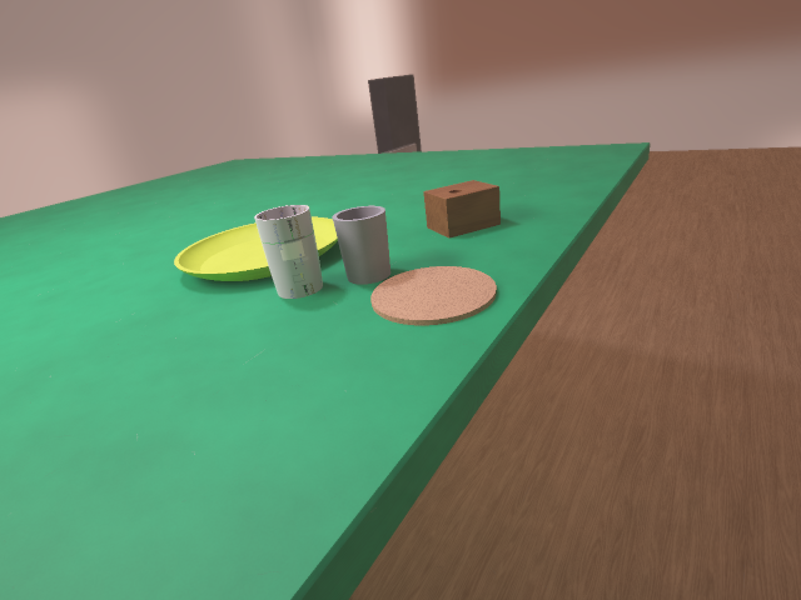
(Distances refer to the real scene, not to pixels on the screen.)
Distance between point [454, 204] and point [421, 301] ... 6.1 inches
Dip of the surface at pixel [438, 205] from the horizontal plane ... 90 degrees
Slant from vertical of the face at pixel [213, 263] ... 89 degrees
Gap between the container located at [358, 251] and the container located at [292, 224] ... 0.6 inches
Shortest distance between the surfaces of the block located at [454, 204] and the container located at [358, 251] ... 3.3 inches
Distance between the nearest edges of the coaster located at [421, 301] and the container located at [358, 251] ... 0.4 inches
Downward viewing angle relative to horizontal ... 25 degrees
